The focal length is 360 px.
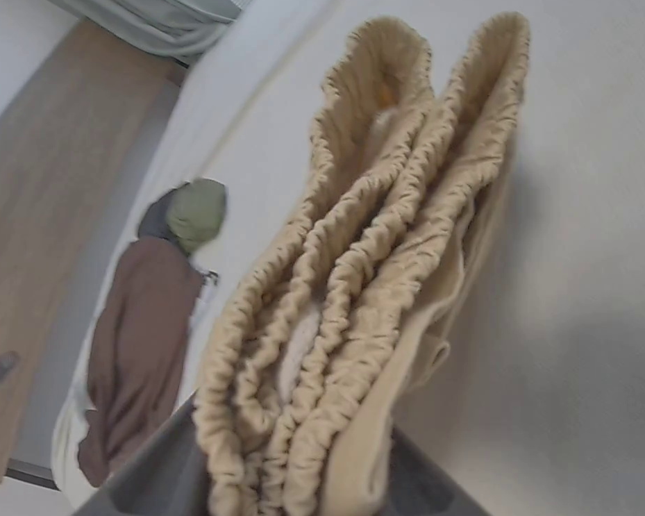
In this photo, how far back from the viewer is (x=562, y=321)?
0.555 feet

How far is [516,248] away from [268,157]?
0.34 m

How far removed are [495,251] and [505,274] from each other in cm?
1.5

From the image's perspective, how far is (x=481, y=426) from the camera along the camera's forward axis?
7.10 inches

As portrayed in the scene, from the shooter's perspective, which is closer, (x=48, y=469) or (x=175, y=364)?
(x=175, y=364)

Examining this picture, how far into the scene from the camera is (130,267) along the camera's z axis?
52.6 centimetres

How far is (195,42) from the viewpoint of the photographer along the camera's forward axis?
107.3 centimetres

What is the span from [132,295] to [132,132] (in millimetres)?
762

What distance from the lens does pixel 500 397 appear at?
17.9 cm

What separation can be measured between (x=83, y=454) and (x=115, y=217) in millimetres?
694

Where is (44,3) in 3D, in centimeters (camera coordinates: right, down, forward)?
(-100.9, -89.7, 85.7)

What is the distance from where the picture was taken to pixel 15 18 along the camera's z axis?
780 mm

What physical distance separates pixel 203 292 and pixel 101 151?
0.80 metres

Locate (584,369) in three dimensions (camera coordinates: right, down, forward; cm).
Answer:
(12.6, 5.7, 15.4)

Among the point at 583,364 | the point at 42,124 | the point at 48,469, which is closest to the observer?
the point at 583,364

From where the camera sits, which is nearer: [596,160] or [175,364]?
[596,160]

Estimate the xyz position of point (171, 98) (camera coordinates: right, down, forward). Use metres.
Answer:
(-0.551, -0.573, 1.152)

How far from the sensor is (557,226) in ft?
0.61

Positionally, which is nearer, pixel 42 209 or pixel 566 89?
pixel 566 89

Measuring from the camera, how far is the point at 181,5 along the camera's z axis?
0.98 metres

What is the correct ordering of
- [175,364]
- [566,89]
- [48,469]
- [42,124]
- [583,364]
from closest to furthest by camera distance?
[583,364] → [566,89] → [175,364] → [48,469] → [42,124]

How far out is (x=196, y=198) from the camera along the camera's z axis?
49.5cm

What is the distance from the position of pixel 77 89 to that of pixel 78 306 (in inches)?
27.21
